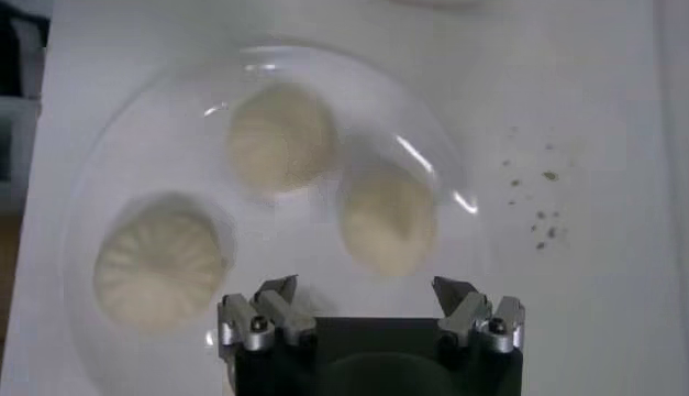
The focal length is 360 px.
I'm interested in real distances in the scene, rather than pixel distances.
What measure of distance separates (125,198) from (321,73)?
6.81 inches

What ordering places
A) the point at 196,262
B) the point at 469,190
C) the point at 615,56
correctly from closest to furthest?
the point at 196,262, the point at 469,190, the point at 615,56

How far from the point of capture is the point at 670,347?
0.33m

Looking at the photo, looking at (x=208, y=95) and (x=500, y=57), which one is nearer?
(x=208, y=95)

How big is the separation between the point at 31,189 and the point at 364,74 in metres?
0.26

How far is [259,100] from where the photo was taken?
0.28 m

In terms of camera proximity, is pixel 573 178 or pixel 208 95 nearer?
pixel 208 95

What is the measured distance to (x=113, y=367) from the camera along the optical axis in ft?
0.83

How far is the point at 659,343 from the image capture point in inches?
12.95

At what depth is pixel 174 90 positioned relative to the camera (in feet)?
0.87

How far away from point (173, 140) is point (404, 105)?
181 mm

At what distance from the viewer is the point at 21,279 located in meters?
0.26

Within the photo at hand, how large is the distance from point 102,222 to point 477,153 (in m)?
0.30

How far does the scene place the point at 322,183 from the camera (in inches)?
11.39

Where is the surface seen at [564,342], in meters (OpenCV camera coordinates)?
(0.197, 0.129, 0.317)

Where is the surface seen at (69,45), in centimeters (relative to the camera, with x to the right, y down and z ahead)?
(-20.8, -11.5, 27.3)

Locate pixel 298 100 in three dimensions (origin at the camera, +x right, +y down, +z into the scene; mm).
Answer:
(-37, -77, 286)

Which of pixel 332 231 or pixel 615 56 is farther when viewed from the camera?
pixel 615 56

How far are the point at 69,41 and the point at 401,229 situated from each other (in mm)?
294

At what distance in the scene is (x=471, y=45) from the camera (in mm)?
320

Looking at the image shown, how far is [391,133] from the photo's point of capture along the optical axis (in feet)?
0.97

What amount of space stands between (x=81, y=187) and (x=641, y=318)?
479 mm

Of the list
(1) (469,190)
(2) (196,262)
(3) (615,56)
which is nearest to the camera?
(2) (196,262)
